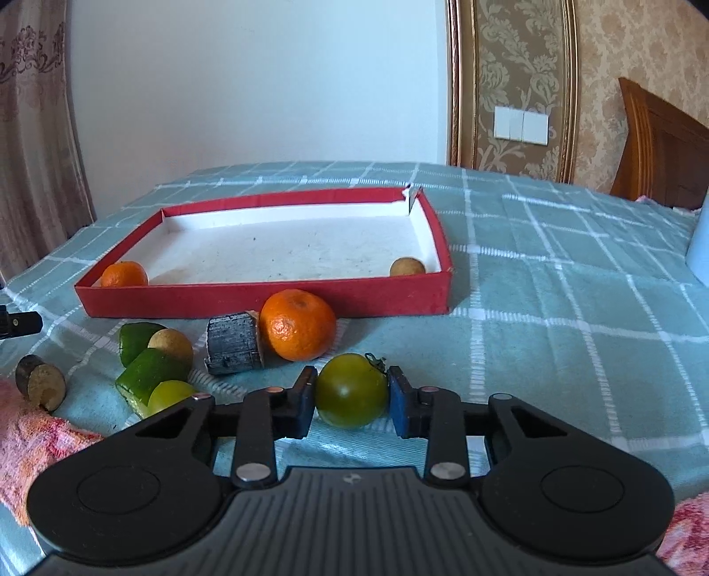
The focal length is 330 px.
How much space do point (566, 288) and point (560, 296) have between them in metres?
0.020

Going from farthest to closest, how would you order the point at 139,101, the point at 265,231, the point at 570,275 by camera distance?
the point at 139,101
the point at 265,231
the point at 570,275

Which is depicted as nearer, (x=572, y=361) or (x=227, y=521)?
(x=227, y=521)

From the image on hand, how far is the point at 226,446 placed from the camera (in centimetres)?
13.9

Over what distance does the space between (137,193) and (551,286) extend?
1139 mm

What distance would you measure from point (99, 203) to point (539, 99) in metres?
1.428

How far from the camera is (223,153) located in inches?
33.41

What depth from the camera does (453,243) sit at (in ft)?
1.032

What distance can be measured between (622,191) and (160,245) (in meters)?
1.211

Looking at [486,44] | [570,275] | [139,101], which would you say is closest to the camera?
[570,275]

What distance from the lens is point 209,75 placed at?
2.357ft

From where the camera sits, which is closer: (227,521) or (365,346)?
(227,521)

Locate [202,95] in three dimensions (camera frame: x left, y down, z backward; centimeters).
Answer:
(42.4, -57.0, -75.0)

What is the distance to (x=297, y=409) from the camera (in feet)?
0.303

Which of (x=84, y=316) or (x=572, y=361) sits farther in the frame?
(x=84, y=316)

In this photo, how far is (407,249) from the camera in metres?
0.300

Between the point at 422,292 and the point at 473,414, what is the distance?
0.415 ft

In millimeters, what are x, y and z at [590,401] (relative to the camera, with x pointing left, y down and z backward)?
(-137, 61, -146)

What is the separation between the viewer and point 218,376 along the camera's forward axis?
0.592 ft

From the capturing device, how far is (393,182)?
489 millimetres

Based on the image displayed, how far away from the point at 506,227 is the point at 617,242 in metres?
0.168

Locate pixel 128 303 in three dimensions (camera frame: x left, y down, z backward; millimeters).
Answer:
(173, 6, -216)

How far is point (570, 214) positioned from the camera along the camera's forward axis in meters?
0.395
